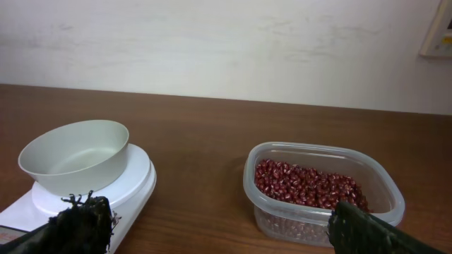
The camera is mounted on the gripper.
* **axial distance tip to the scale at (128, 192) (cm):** 15
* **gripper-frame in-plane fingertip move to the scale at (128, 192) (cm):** left by 12, then down by 12
